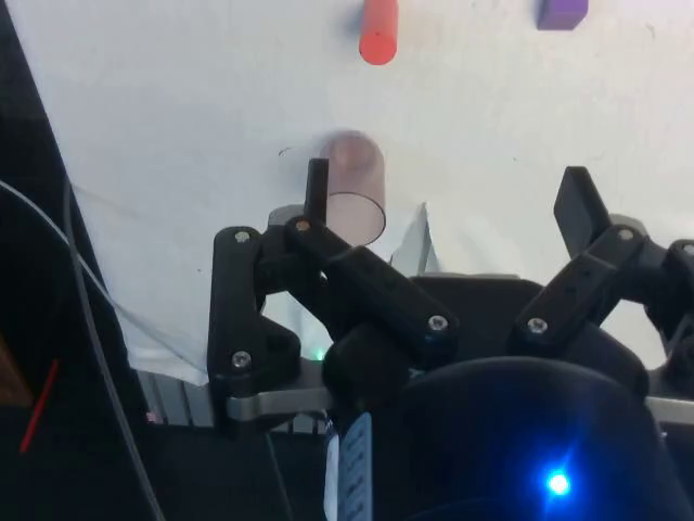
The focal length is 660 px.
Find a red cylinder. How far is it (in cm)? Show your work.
Location: (380, 29)
Edges: (363, 31), (397, 33)
Apparent span = √((397 - 363)² + (33 - 31)²) = 34 px
True span ≈ 2.6 cm
Depth = focal length × true span / apparent span = 660 × 2.6 / 34 = 50.5 cm
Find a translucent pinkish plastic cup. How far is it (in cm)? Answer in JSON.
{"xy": [355, 216], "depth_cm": 57.2}
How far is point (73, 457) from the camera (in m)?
1.338
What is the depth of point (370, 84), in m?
0.595
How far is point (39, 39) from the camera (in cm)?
57.8
